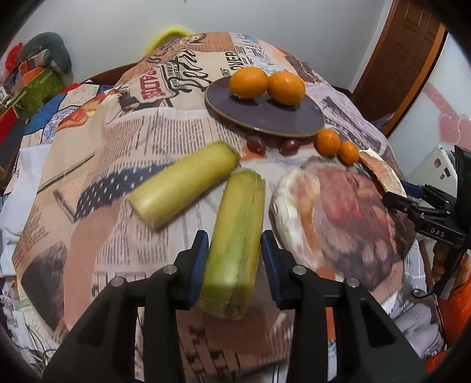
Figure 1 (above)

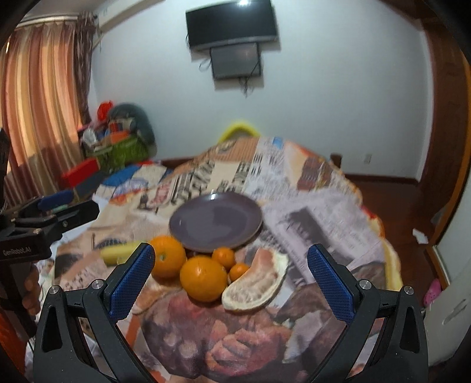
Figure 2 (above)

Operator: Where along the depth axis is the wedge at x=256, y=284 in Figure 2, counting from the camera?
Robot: Approximately 22.1 centimetres
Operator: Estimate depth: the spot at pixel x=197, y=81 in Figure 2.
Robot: Approximately 135.5 centimetres
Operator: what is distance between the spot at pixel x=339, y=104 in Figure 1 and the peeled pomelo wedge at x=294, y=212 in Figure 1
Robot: Approximately 38.1 centimetres
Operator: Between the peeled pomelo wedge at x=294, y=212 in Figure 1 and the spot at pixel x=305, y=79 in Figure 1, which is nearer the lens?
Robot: The peeled pomelo wedge at x=294, y=212 in Figure 1
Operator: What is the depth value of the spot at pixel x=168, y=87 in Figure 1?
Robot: Approximately 28.2 centimetres
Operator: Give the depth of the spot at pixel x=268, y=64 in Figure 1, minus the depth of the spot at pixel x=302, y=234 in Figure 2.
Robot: 12.6 centimetres
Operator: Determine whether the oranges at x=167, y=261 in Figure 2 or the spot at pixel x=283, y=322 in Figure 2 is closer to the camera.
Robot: The spot at pixel x=283, y=322 in Figure 2
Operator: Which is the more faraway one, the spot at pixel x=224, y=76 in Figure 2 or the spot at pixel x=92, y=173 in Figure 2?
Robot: The spot at pixel x=224, y=76 in Figure 2
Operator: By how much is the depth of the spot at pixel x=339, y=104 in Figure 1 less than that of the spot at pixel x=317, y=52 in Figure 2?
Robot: 65.3 centimetres
